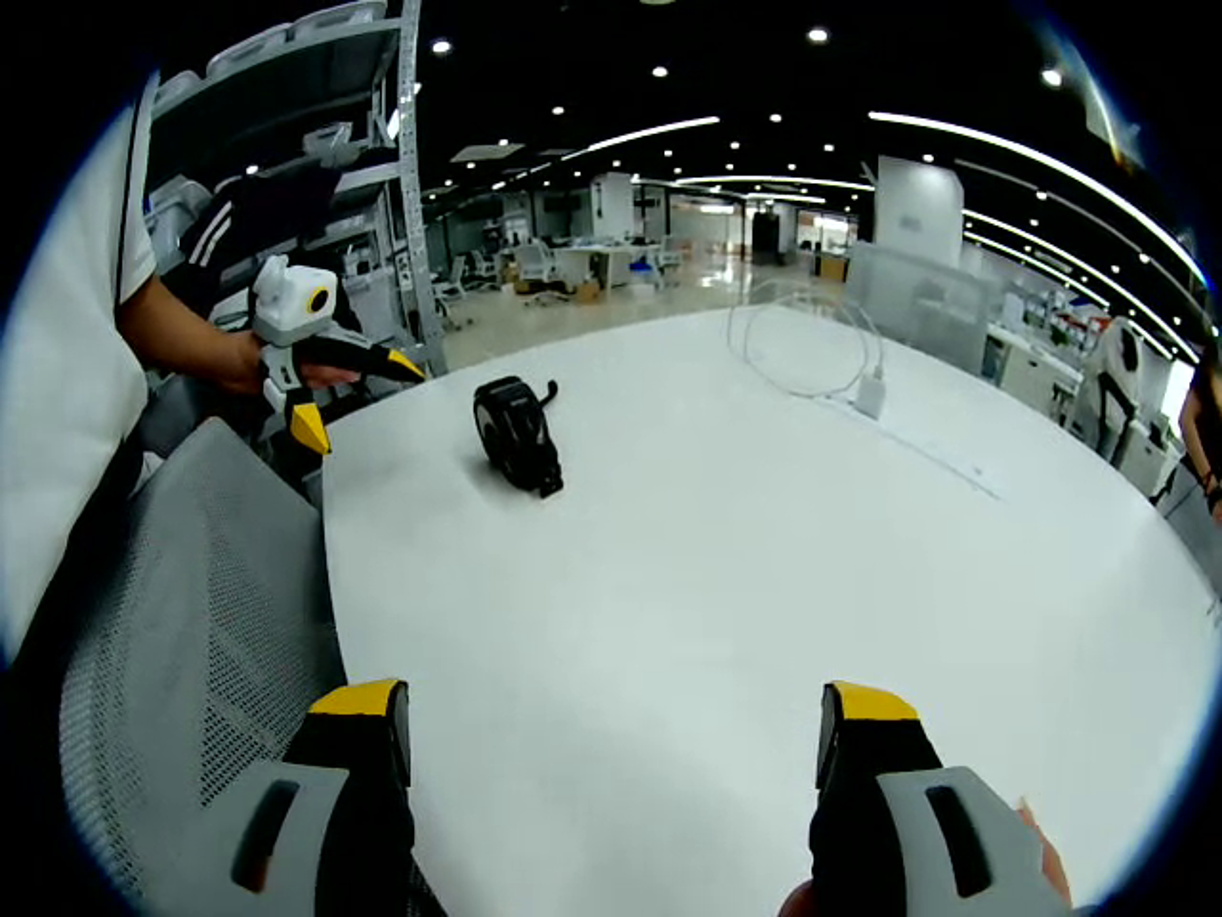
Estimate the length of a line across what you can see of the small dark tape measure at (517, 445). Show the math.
Real size ≈ 9.6 cm
Opposite edges: (513, 376), (520, 487)
Size in pixels = √((520 − 513)² + (487 − 376)²) = 111 px
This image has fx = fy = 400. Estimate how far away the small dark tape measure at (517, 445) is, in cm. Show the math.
Distance = focal length × real size ÷ size in pixels = 400 × 9.6 ÷ 111 = 34.6 cm
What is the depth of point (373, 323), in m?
1.026
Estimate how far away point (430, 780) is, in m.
0.148
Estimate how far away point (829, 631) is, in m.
0.213
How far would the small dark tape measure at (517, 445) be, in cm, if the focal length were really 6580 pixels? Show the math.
Distance = focal length × real size ÷ size in pixels = 6580 × 9.6 ÷ 111 = 569.1 cm
